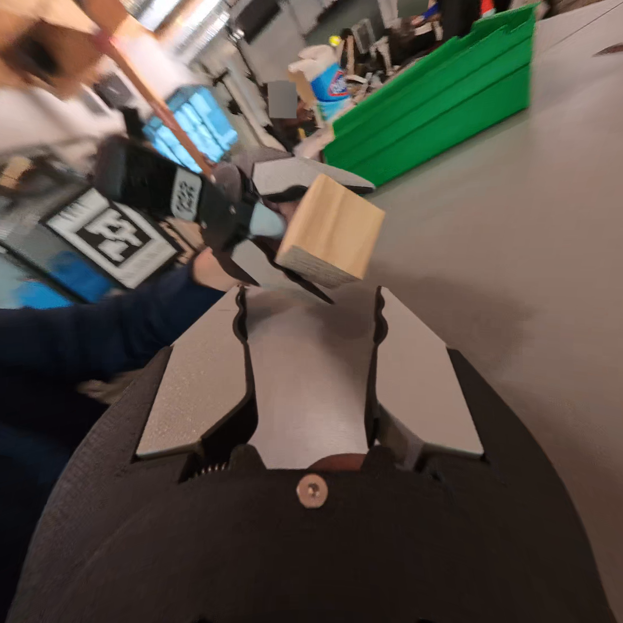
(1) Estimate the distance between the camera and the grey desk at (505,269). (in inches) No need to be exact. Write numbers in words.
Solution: Eight inches.
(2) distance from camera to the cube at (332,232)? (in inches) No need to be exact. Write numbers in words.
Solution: Six inches.
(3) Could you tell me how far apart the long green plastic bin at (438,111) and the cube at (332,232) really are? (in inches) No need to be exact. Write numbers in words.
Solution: Fourteen inches.
